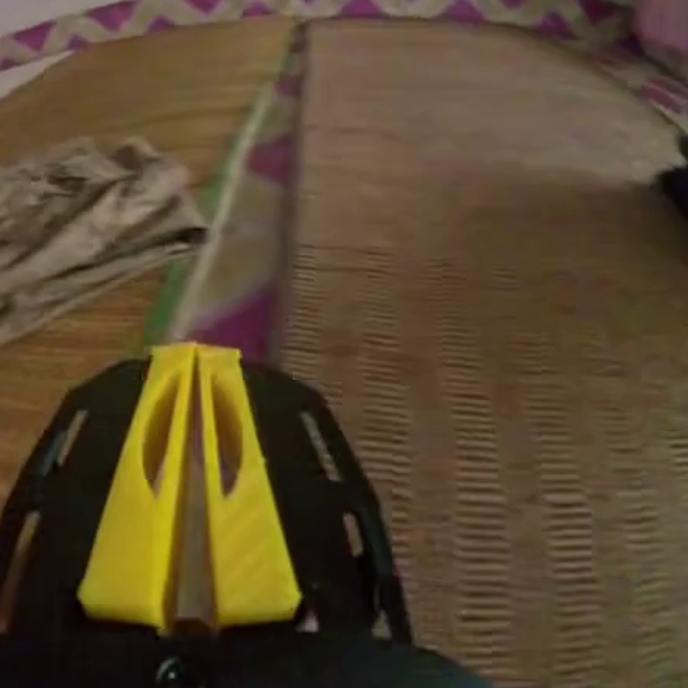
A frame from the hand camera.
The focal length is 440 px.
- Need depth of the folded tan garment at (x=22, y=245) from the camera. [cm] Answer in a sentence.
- I'd estimate 42.6 cm.
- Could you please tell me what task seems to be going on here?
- Possibly picking up or folding cloth
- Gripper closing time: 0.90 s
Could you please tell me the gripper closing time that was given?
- The gripper closing time given is 0.90 s.
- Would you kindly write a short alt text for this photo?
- A gripper with yellow fingers hovers over woven mats beside a crumpled piece of cloth.
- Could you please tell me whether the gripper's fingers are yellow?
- Yes, the gripper's fingers are yellow.
